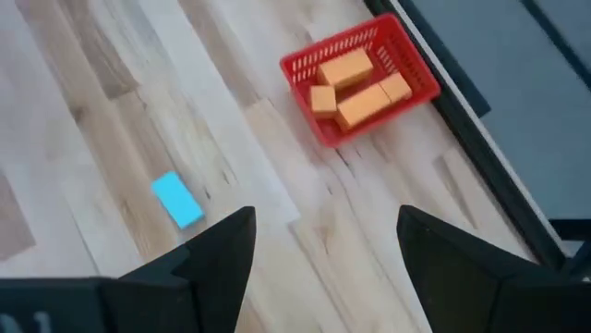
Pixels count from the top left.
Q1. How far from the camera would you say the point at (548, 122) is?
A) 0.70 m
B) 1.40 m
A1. B) 1.40 m

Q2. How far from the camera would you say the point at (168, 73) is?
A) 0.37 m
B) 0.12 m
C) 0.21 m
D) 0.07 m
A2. A) 0.37 m

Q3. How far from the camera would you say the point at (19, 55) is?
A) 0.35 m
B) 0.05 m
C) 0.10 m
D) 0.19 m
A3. A) 0.35 m

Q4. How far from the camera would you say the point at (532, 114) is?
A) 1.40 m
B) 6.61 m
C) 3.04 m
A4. A) 1.40 m

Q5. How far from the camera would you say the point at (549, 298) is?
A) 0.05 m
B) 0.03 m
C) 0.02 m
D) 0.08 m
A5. A) 0.05 m

